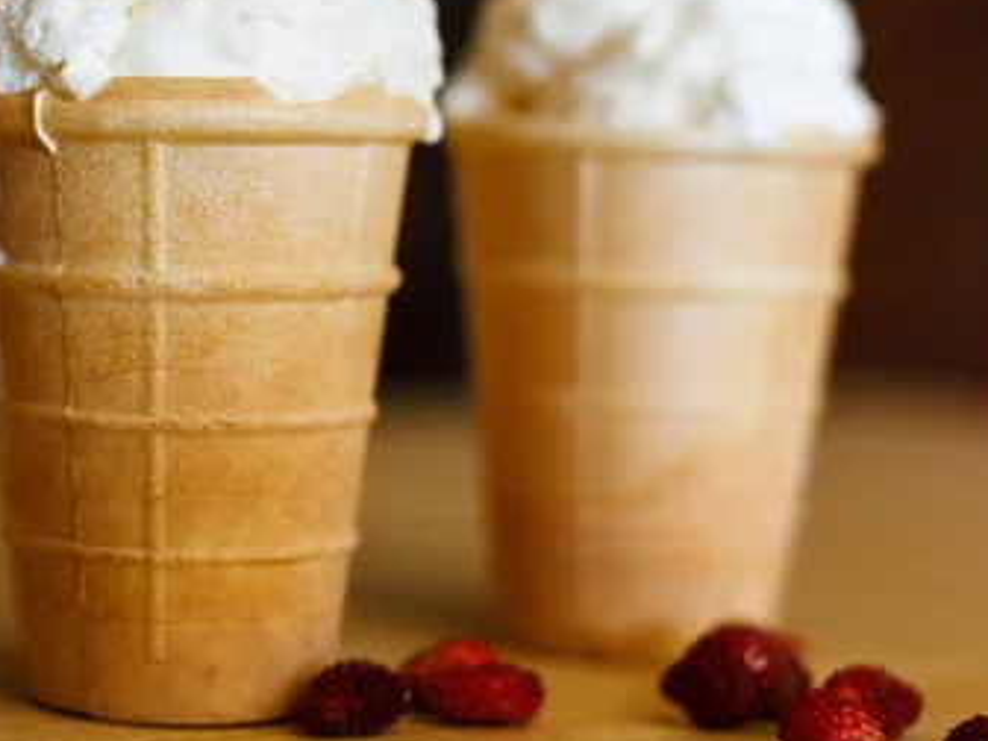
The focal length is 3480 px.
Q1. How far does the white ice cream @ [213, 19] lie from the point of view of this shot (meters)? Tell me briefly.
A1. Close to 0.403 m.

Q2. Between the spot at pixel [142, 60] and the spot at pixel [474, 139], what's closest to the camera? Tell me briefly.
A2. The spot at pixel [142, 60], I think.

Q3. Which lies at the greater depth: the waffle cone cup @ [180, 380] or the spot at pixel [583, 380]? Tell me briefly.
A3. The spot at pixel [583, 380], it's more distant.

Q4. Depth of the spot at pixel [83, 507] from the viewer (meters)? Tell me briefly.
A4. Looks like 0.417 m.

Q5. The waffle cone cup @ [180, 380] and the spot at pixel [474, 139]: distance (meters)? Tell me briefly.
A5. Straight line: 0.086 m.

